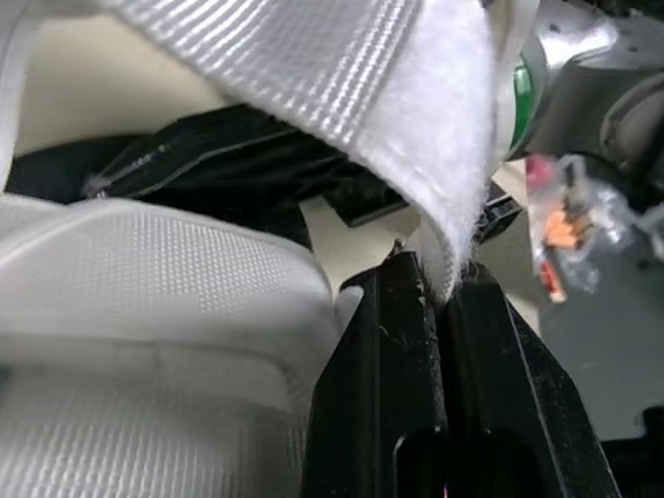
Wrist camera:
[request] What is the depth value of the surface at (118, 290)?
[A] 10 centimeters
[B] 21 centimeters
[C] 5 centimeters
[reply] [A]
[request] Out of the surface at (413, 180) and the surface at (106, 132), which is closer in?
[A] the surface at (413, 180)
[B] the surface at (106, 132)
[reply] [A]
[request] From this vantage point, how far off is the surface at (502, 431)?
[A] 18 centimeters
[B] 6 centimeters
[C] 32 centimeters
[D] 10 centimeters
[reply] [B]
